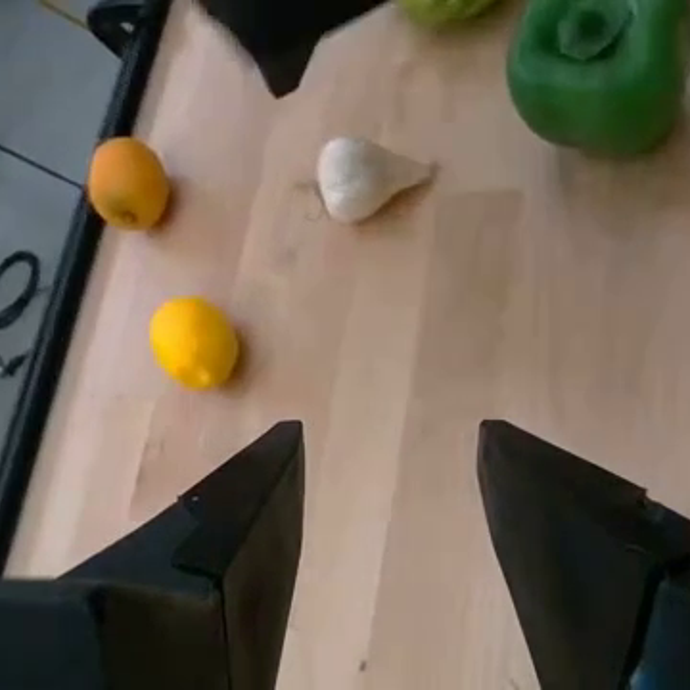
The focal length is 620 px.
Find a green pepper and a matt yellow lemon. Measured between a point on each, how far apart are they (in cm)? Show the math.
Green pepper: at (600, 50), depth ≈ 25.5 cm
Matt yellow lemon: at (196, 345), depth ≈ 36.9 cm
Offset across the image ≈ 22.7 cm
Depth offset = 36.9 - 25.5 = 11.4 cm
Straight-line distance = √(offset across the image² + depth offset²) = √(22.7² + 11.4²) = 25.4 cm
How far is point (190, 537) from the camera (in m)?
0.07
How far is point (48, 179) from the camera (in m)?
2.36
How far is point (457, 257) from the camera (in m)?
0.34
